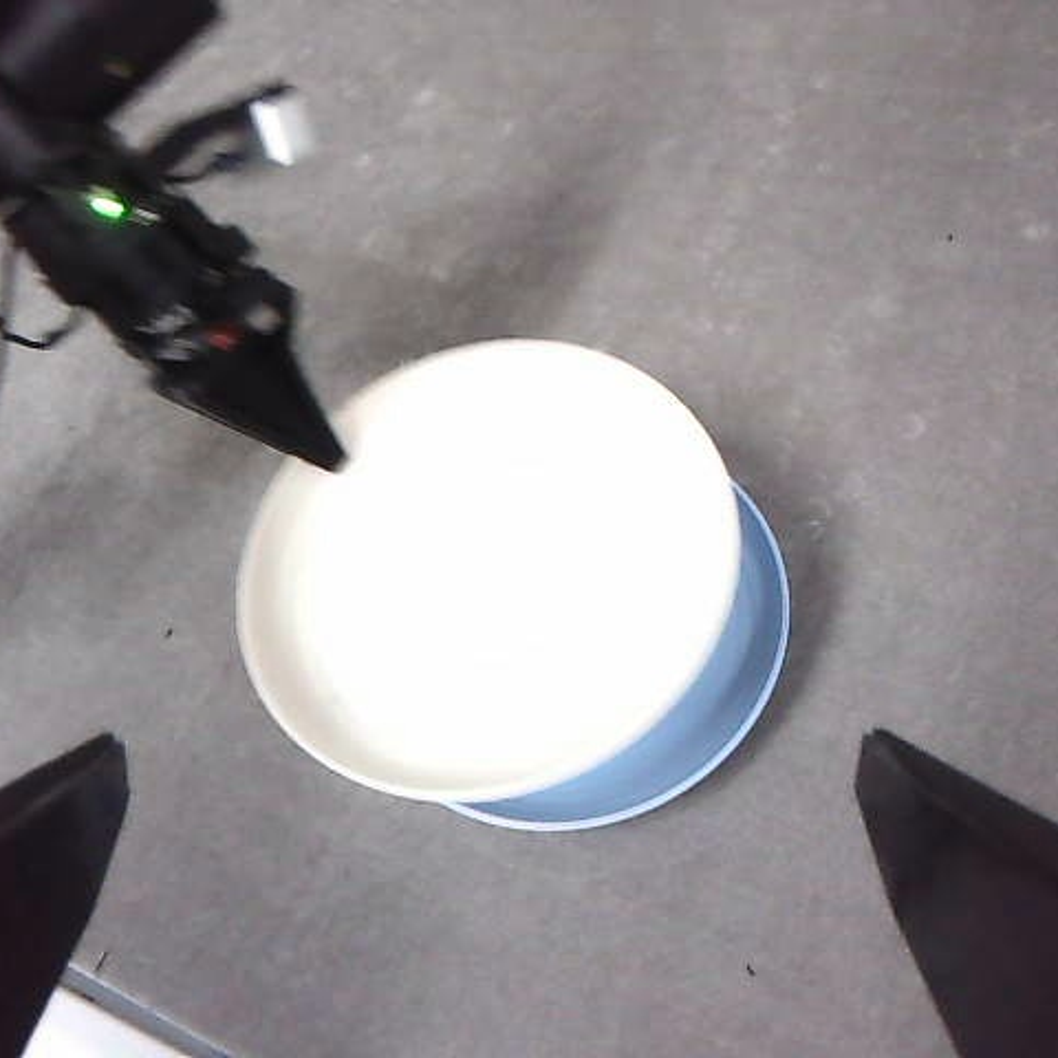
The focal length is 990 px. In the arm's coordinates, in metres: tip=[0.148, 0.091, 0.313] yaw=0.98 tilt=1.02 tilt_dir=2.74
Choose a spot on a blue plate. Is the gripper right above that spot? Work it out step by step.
Blue plate: at (704, 739)
Going straight down, the gripper lands: below the picture
Gap right in the picture ≈ 0.006 m
Gap up in the picture ≈ 0.117 m
Picture right, in the arm's axes = (cos(yaw), sin(yaw)) = (cos(0.98), sin(0.98)) = (0.557, 0.830)
Picture up, in the arm's axes = (-sin(yaw), cos(yaw)) = (-0.830, 0.557)
Move = gap right * picture right + gap up * picture up = 0.006 * (0.557, 0.830) + 0.117 * (-0.830, 0.557) = (-0.094, 0.070) m
Target = tip + move = (0.148, 0.091) + (-0.094, 0.070) = (0.054, 0.161) m
Length of the move = sqrt((-0.094)^2 + 0.070^2) = 0.117 m
Lined up (within 0.02 m)? 0.117 >= 0.02, so no
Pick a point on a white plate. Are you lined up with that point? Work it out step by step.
White plate: at (497, 565)
Going straight down, the gripper lands: below the picture
Gap right in the picture ≈ -0.059 m
Gap up in the picture ≈ 0.167 m
Picture right, in the arm's axes = (cos(yaw), sin(yaw)) = (cos(0.98), sin(0.98)) = (0.557, 0.830)
Picture up, in the arm's axes = (-sin(yaw), cos(yaw)) = (-0.830, 0.557)
Move = gap right * picture right + gap up * picture up = -0.059 * (0.557, 0.830) + 0.167 * (-0.830, 0.557) = (-0.171, 0.044) m
Target = tip + move = (0.148, 0.091) + (-0.171, 0.044) = (-0.023, 0.135) m
Length of the move = sqrt((-0.171)^2 + 0.044^2) = 0.177 m
Lined up (within 0.02 m)? 0.177 >= 0.02, so no
